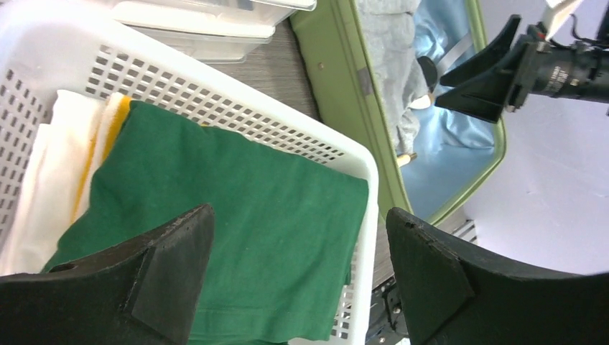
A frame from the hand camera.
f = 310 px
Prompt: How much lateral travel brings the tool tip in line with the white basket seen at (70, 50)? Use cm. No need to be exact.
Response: Roughly 16 cm left for the white basket seen at (70, 50).

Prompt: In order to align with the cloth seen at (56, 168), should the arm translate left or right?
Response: Left, judging by the image.

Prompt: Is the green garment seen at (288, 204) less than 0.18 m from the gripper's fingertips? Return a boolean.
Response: true

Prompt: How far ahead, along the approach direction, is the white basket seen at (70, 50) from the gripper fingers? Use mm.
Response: Roughly 115 mm ahead of the tips.

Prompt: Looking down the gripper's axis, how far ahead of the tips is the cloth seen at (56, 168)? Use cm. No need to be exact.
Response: Close to 7 cm.

